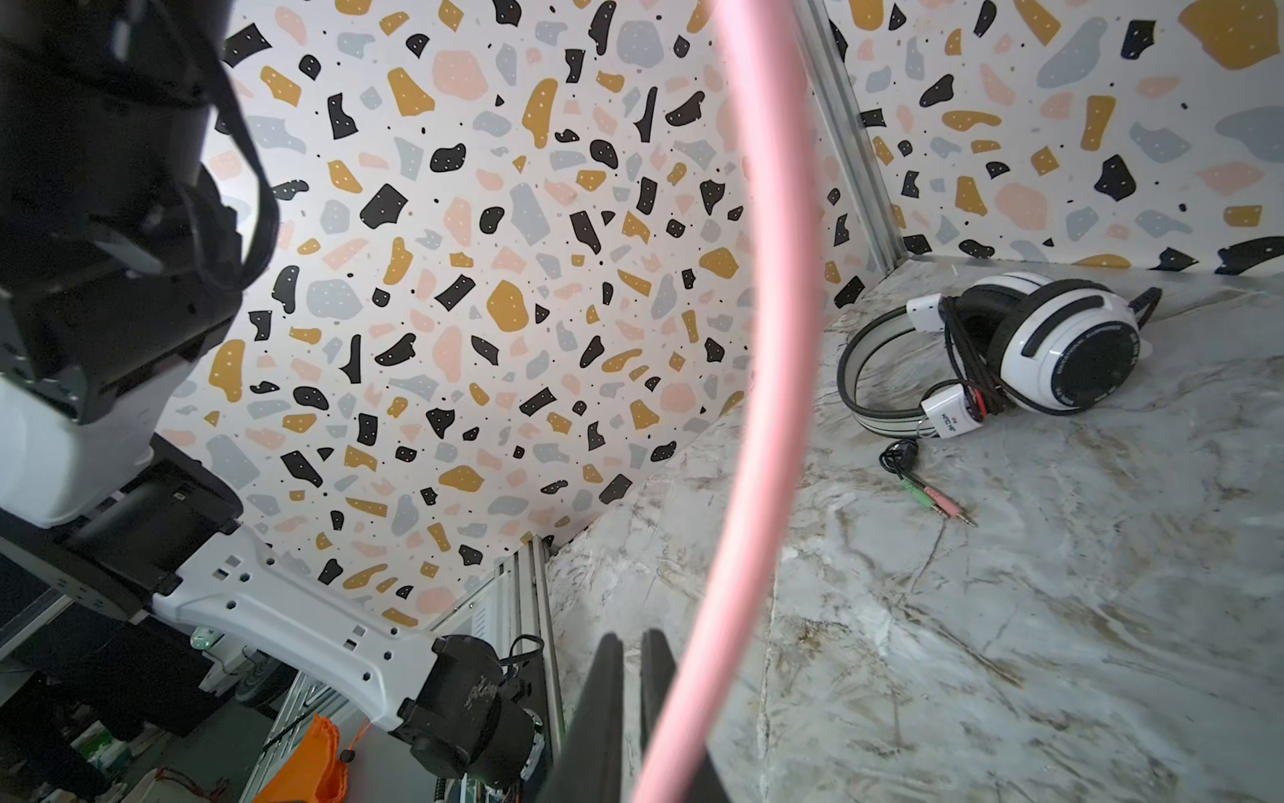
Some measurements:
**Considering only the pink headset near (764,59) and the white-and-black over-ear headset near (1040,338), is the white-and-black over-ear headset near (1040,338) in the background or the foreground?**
the background

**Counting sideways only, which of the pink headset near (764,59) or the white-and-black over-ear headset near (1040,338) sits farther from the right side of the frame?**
the pink headset

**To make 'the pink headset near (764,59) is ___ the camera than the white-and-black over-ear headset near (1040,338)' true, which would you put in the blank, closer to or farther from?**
closer to

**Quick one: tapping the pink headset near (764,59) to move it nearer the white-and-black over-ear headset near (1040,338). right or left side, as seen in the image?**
left

